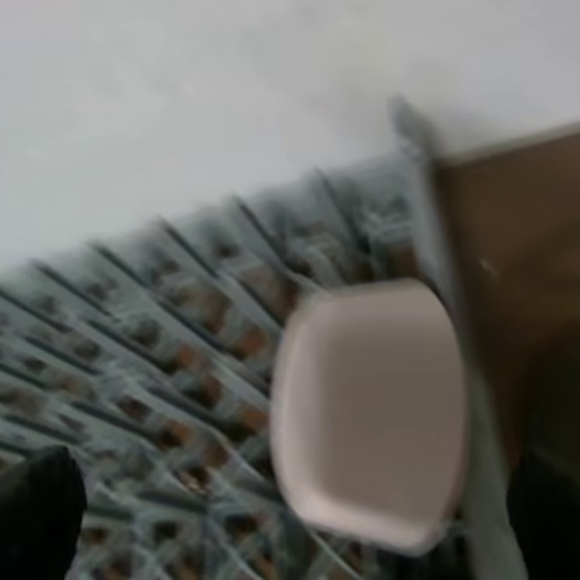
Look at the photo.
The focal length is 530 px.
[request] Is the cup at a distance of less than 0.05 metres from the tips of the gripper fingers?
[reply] No.
